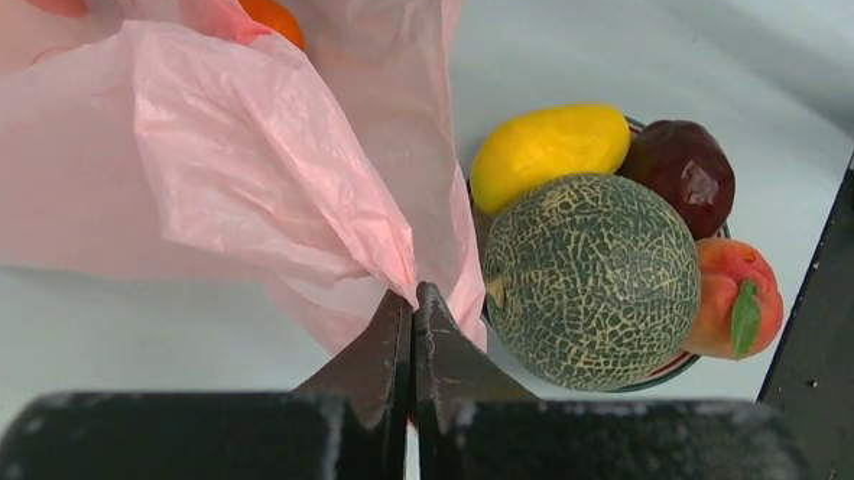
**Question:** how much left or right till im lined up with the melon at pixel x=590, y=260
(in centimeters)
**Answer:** 8.5 cm right

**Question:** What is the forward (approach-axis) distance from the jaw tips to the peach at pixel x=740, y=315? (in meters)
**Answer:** About 0.083 m

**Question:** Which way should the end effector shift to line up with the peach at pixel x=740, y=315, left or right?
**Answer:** Right

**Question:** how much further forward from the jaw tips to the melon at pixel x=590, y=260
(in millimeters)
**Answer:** About 81 mm

